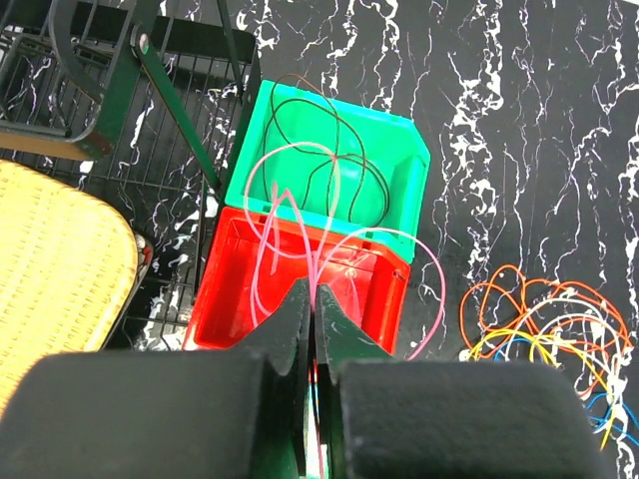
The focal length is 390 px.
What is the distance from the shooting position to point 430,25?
1.555 ft

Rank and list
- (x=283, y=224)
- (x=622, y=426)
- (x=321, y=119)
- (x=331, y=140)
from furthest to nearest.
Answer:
1. (x=331, y=140)
2. (x=321, y=119)
3. (x=283, y=224)
4. (x=622, y=426)

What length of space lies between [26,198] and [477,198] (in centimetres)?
44.4

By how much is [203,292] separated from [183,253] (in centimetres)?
9.6

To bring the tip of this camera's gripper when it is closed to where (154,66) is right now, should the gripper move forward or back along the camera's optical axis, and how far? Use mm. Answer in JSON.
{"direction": "forward", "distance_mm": 29}

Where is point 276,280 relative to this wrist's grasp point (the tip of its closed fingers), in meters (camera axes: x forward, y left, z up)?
(0.239, 0.043, -0.018)

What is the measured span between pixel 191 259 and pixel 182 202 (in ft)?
0.199

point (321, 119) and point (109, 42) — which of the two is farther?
point (109, 42)

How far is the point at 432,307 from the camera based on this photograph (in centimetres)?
40.6

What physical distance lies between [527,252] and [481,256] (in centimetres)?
5.6

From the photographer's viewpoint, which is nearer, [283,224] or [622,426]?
[622,426]

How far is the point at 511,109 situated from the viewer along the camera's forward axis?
0.465 metres

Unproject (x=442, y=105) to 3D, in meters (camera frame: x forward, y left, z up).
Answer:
(0.454, -0.143, 0.162)

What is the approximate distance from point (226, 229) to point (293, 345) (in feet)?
0.807

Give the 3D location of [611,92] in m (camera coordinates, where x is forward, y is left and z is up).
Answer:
(0.488, -0.369, 0.192)

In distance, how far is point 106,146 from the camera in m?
0.159

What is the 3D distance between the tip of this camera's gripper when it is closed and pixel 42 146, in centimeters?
12.2

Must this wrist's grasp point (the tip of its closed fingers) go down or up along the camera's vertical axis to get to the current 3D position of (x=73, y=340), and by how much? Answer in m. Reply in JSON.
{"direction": "down", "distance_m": 0.060}

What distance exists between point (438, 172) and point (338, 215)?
127 millimetres

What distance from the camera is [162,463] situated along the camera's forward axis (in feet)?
0.098

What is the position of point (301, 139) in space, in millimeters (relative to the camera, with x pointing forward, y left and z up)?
(407, 21, 109)

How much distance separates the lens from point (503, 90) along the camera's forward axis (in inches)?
18.47

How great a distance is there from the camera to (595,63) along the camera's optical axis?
1.621 ft

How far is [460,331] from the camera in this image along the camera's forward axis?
0.404 meters

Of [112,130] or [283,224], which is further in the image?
[283,224]

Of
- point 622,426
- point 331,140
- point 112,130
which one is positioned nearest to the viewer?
point 622,426

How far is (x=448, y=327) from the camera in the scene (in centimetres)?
40.4
